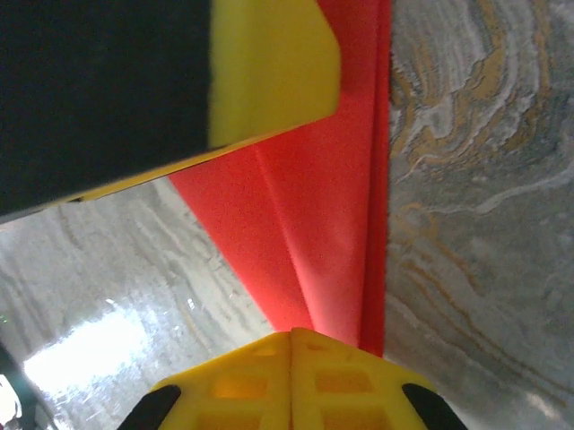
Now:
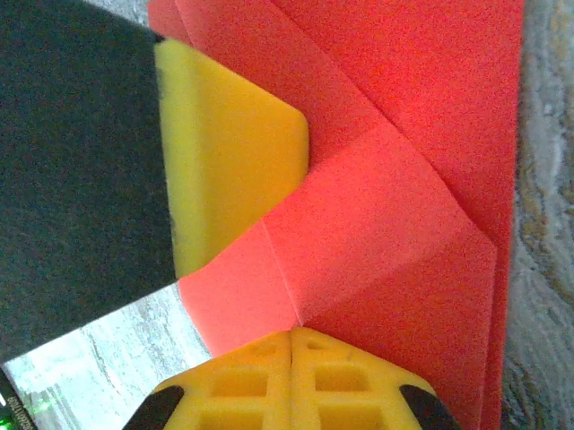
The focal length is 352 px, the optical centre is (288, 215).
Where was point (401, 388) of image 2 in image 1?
on the gripper
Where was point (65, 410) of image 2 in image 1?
[26, 299]
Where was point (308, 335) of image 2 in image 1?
moved
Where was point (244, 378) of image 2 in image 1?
moved
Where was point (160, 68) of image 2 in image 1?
out of view
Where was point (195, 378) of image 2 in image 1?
on the gripper
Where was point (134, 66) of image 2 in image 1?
out of view
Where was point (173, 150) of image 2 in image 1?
out of view
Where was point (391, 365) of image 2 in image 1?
on the gripper
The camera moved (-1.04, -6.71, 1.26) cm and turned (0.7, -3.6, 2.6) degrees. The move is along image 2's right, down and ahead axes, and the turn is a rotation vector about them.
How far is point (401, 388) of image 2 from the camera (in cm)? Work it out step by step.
Match in image 1: it moves with the camera, so can't triangulate
Depth by eye ≈ 6.2 cm
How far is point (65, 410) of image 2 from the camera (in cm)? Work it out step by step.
Match in image 1: (26, 299)
Lens distortion: small
With the camera's turn undone = (26, 299) rotated by (-0.7, 3.6, -2.6) degrees = (62, 311)
Shift in y = 311 - 410 = -99 px
Pixels from centre = 311 - 215 = 96 px
Depth = (focal length · move down - pixels from centre · move ahead) / shift = (352 · (-6.71) - 96 · 1.26) / (-99) = (-2361.92 - 120.96) / (-99) = -2482.88 / (-99) = 25.1 cm
